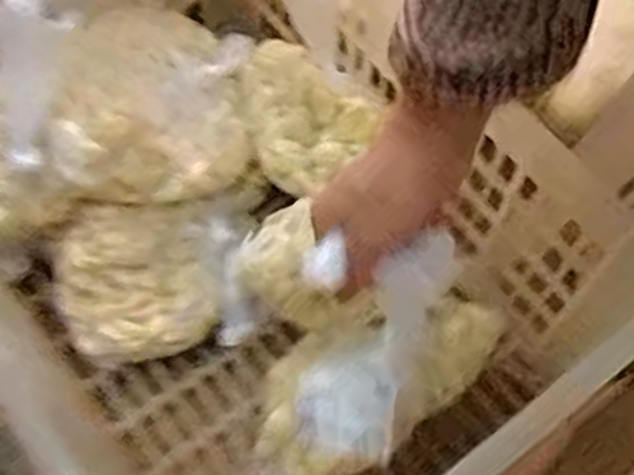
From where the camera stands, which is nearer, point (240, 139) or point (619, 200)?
point (240, 139)

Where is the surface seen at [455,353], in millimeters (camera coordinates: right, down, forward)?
(91, 76, 541)

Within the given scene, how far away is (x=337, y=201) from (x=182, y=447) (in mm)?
285

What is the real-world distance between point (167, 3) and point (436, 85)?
421mm

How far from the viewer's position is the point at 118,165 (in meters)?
0.590

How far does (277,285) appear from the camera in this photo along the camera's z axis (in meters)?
0.538

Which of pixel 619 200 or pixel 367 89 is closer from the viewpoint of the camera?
pixel 367 89

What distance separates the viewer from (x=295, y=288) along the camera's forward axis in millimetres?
542

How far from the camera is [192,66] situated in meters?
0.660

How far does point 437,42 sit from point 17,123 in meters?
0.350

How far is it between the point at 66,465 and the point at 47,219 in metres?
0.184

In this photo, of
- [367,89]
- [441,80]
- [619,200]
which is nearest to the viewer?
[441,80]

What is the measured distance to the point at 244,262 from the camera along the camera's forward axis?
1.777 ft

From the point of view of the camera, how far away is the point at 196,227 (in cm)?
63.4

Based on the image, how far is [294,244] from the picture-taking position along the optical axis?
0.523 meters

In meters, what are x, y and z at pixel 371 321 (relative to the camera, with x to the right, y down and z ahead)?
(0.035, 0.055, 0.533)

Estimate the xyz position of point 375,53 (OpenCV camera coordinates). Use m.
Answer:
(0.042, -0.132, 0.590)

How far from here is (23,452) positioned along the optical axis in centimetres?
61.8

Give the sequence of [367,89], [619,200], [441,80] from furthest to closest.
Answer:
[619,200] → [367,89] → [441,80]

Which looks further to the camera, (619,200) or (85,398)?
(619,200)

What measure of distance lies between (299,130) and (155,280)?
0.515 feet

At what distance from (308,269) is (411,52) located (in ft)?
0.423

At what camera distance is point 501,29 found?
0.345 meters
